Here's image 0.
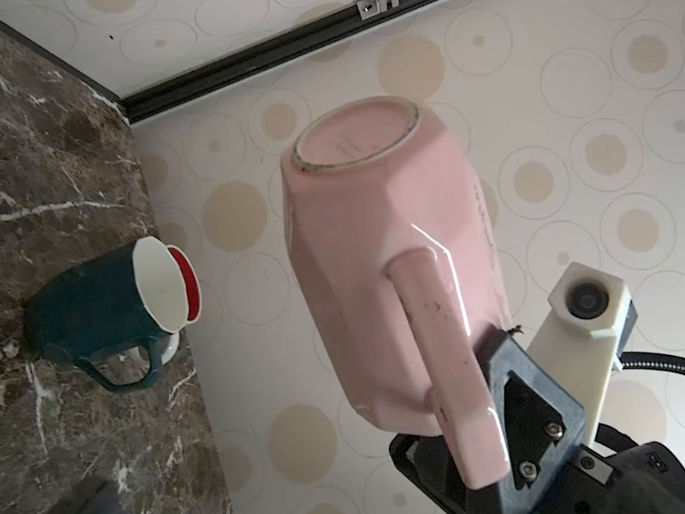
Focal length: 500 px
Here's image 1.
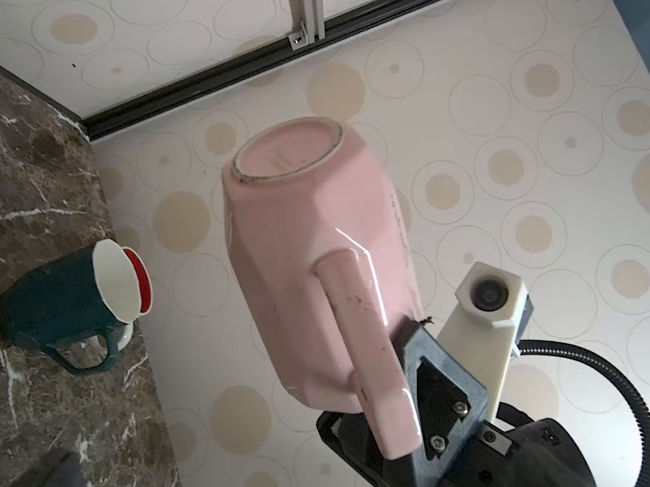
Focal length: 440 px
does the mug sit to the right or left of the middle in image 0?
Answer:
left
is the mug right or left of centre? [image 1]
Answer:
left
